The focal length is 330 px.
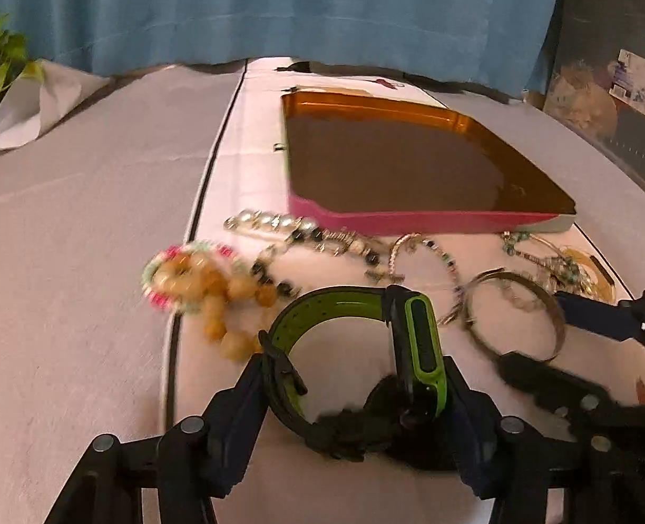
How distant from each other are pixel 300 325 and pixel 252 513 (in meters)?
0.080

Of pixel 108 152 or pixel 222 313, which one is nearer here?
pixel 222 313

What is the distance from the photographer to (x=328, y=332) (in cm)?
14.4

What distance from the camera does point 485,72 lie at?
1.766ft

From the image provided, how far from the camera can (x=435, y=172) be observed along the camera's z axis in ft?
0.881

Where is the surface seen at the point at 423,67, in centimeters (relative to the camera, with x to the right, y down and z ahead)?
(17.5, -35.8, 49.2)

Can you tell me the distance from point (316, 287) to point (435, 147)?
0.239 meters

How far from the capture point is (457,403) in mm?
79

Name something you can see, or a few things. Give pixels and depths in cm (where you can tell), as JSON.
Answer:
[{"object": "pearl strand", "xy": [297, 231]}, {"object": "green-and-black watch", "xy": [354, 357], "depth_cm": 13.6}]

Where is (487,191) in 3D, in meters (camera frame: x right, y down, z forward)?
(0.143, -0.063, 0.255)

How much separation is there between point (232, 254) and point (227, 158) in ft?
0.397

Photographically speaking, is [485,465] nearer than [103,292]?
Yes

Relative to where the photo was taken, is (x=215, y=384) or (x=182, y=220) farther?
(x=182, y=220)

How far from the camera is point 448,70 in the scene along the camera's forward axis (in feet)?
1.592

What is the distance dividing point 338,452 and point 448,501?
4.8 centimetres

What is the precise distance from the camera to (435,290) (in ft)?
0.548

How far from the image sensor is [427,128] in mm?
364

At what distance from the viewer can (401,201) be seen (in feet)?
0.748
